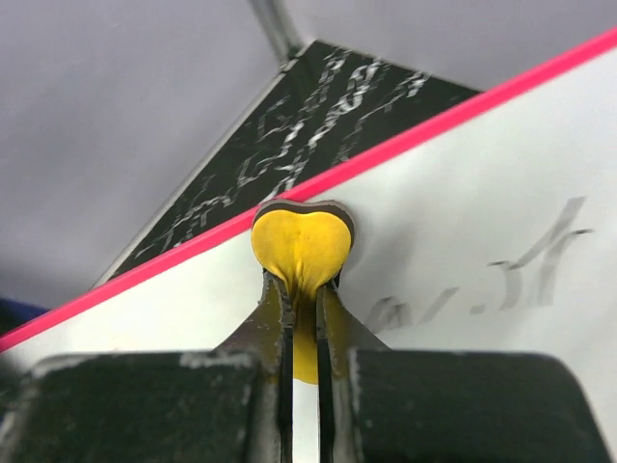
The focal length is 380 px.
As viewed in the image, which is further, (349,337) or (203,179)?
(203,179)

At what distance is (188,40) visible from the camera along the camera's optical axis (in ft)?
1.518

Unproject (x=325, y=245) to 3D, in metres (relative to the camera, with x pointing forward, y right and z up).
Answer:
(0.126, 0.004, -0.003)

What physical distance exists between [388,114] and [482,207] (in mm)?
319

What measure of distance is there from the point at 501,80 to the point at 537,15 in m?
0.079

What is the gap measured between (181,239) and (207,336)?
1.060ft

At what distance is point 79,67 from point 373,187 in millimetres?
403

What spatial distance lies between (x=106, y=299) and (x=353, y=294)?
10.3 cm

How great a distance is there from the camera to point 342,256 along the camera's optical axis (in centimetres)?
12.7

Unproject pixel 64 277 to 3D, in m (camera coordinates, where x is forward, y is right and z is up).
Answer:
(0.497, -0.330, -0.055)

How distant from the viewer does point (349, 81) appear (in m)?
0.480

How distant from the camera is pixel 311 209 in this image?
12.8cm

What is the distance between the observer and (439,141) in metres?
0.133

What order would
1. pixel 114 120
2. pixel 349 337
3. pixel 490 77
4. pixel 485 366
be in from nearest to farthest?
pixel 485 366 < pixel 349 337 < pixel 490 77 < pixel 114 120

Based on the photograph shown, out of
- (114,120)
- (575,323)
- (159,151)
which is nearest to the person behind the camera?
(575,323)

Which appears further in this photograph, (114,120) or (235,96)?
(235,96)

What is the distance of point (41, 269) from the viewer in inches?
18.61

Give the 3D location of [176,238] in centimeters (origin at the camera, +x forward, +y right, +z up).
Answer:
(46.4, -16.7, -0.4)

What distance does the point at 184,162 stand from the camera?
543 mm

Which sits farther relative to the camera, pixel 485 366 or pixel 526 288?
pixel 526 288

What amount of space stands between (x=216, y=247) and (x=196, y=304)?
0.089ft

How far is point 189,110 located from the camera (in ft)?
1.673

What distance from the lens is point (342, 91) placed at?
47.7 centimetres
